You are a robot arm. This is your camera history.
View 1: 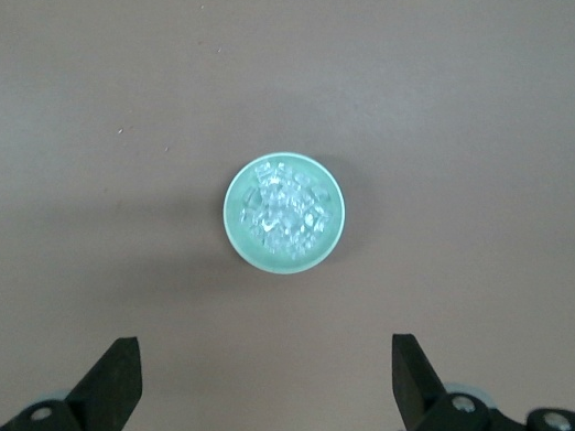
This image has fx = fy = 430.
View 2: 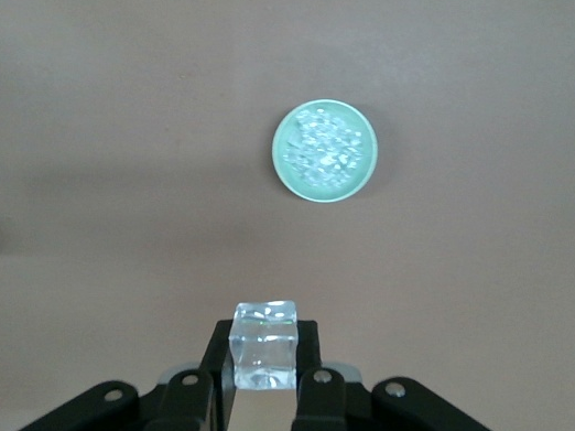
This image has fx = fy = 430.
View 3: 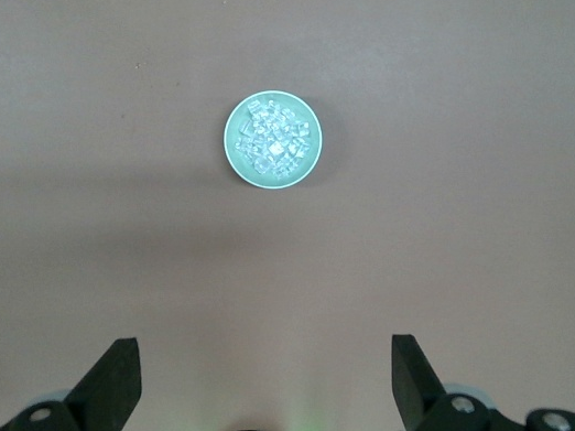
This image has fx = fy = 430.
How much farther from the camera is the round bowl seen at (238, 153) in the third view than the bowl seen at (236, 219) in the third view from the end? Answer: 4.6 in.
